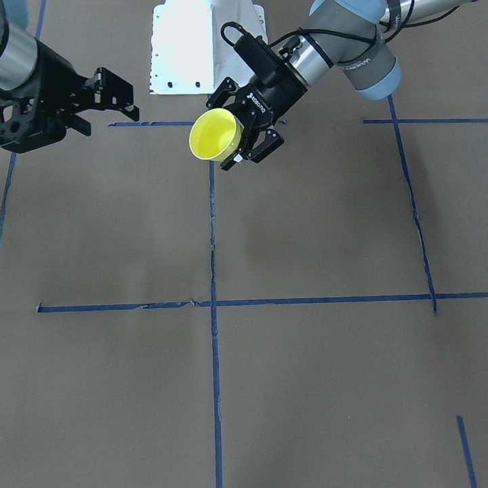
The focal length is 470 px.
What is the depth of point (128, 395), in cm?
76.4
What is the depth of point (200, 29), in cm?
95.5
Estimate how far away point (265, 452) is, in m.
0.738
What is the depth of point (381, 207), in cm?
93.0
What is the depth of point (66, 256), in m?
0.857
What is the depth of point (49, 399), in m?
0.757
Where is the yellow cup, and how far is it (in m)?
(212, 128), 0.763 m
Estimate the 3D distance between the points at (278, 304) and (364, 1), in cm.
49.3
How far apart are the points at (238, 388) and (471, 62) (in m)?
0.926
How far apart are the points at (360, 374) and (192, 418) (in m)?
0.291
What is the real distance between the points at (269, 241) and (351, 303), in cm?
19.0
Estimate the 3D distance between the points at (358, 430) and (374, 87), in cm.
55.2
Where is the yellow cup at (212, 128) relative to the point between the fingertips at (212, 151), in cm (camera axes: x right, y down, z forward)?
-0.1, -3.9, 0.9
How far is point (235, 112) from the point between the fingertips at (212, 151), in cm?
7.1
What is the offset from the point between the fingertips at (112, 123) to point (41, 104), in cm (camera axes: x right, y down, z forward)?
-5.1, 1.2, -12.9
